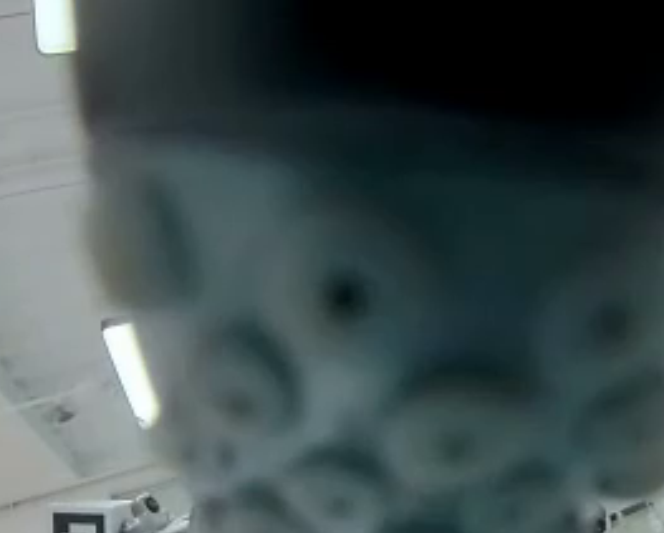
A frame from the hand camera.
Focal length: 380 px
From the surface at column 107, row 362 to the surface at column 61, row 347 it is 1.1ft.
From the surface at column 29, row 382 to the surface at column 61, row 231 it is 4.0ft.
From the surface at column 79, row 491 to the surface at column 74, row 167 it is 10.2ft.
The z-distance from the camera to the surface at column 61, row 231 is 5.5ft.
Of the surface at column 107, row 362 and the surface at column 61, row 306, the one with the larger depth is the surface at column 107, row 362.
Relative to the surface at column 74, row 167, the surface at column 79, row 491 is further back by 4.2ft.
